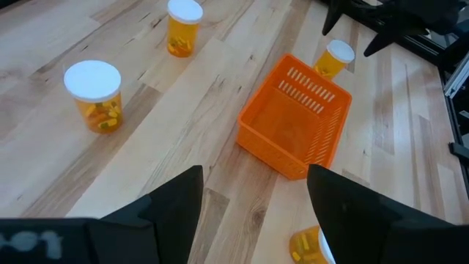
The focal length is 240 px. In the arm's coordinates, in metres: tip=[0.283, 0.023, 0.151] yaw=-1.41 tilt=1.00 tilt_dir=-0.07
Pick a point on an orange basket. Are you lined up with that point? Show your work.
Orange basket: at (292, 116)
Spot straight below the gripper: (194, 241)
Error right in the image ≈ 0.126 m
Error up in the image ≈ 0.176 m
Image right, in the arm's axes = (cos(yaw), sin(yaw)) = (cos(-1.41), sin(-1.41)) = (0.160, -0.987)
Image up, in the arm's axes = (-sin(yaw), cos(yaw)) = (0.987, 0.160)
Move = error right * image right + error up * image up = 0.126 * (0.160, -0.987) + 0.176 * (0.987, 0.160) = (0.194, -0.096) m
Target = tip + move = (0.283, 0.023) + (0.194, -0.096) = (0.477, -0.073) m
Distance to move = sqrt(0.194^2 + (-0.096)^2) = 0.216 m
Lined up (within 0.02 m)? 0.216 >= 0.02, so no
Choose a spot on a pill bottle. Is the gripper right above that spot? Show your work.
Pill bottle: at (91, 78)
Spot straight below the gripper: (194, 241)
Error right in the image ≈ -0.118 m
Error up in the image ≈ 0.115 m
Image right, in the arm's axes = (cos(yaw), sin(yaw)) = (cos(-1.41), sin(-1.41)) = (0.160, -0.987)
Image up, in the arm's axes = (-sin(yaw), cos(yaw)) = (0.987, 0.160)
Move = error right * image right + error up * image up = -0.118 * (0.160, -0.987) + 0.115 * (0.987, 0.160) = (0.095, 0.135) m
Target = tip + move = (0.283, 0.023) + (0.095, 0.135) = (0.378, 0.158) m
Distance to move = sqrt(0.095^2 + 0.135^2) = 0.165 m
Lined up (within 0.02 m)? 0.165 >= 0.02, so no
